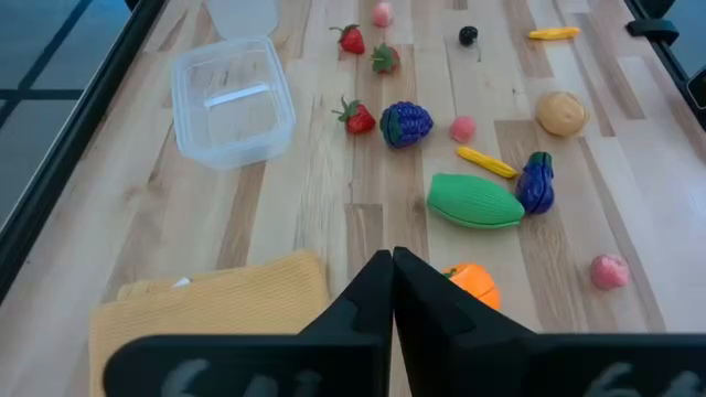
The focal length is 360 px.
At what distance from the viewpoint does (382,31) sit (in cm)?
51.8

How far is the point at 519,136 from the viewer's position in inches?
16.09

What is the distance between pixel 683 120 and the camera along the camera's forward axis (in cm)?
41.1

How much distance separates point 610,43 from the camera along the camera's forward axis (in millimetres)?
485

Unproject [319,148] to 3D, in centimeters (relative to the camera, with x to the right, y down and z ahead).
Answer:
(-4.3, -6.2, 41.0)

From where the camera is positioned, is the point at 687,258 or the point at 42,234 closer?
the point at 687,258

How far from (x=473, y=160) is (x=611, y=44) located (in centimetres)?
29.5

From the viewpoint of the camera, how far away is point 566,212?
1.172ft

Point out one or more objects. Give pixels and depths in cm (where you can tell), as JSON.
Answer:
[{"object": "orange fruit", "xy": [469, 283]}, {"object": "clear tupperware", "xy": [231, 99]}, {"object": "folded tan cloth", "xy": [210, 303], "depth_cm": 29.1}, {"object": "purple eggplant", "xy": [538, 181], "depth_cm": 34.1}]

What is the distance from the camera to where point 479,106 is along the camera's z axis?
1.425 feet

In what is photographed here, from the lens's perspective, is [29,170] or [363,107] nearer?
[363,107]

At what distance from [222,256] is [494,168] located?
29.3 centimetres

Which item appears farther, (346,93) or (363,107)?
(346,93)

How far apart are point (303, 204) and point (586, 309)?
278 millimetres

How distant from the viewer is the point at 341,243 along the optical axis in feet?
1.15

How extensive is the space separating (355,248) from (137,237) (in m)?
0.22

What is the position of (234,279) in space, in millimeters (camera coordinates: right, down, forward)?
(-103, 65, 301)

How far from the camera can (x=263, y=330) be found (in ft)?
0.92
